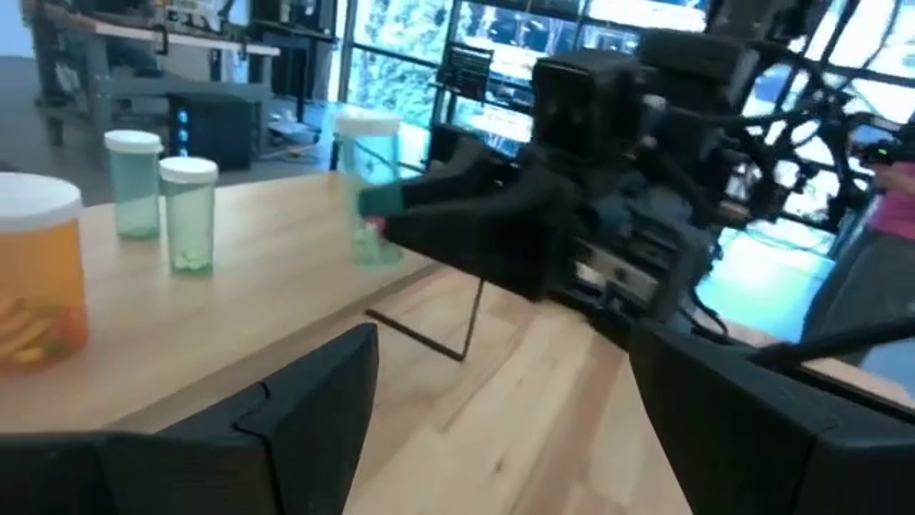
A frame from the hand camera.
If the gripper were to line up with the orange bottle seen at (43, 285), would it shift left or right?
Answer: left
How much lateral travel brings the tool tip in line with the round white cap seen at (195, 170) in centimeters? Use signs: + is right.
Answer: -15.0
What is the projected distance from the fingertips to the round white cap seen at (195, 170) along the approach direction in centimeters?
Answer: 14.4
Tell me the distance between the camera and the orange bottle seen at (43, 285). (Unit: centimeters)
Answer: 16.7
